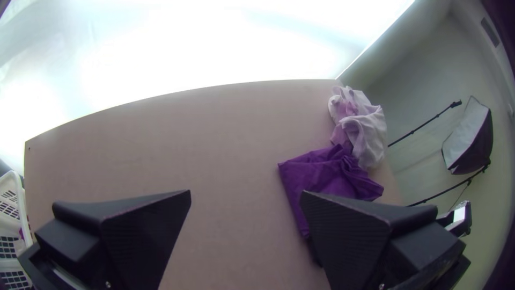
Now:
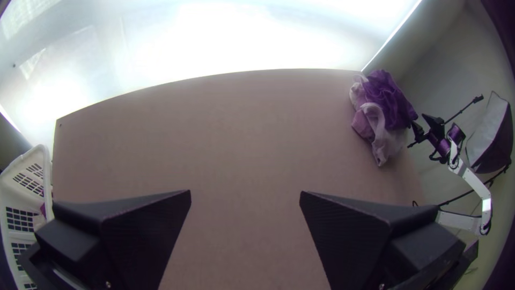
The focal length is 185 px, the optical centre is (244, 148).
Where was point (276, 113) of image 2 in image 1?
[255, 133]
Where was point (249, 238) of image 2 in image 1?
[236, 265]
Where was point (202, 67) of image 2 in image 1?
[176, 80]
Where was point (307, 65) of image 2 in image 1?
[284, 74]
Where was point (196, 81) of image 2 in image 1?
[170, 99]
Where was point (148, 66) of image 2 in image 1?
[119, 79]
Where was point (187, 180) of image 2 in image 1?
hidden
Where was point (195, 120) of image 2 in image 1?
[171, 144]
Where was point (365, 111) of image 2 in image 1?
[343, 126]
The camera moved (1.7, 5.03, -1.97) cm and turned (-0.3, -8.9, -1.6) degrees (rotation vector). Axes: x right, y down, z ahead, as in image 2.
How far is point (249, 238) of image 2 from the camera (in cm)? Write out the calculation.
In image 1: (236, 265)
Lens distortion: too large to triangulate
Estimated depth ≈ 32.3 cm
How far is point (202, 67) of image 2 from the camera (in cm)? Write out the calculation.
In image 1: (176, 80)
Lens distortion: too large to triangulate
Estimated depth ≈ 59.8 cm
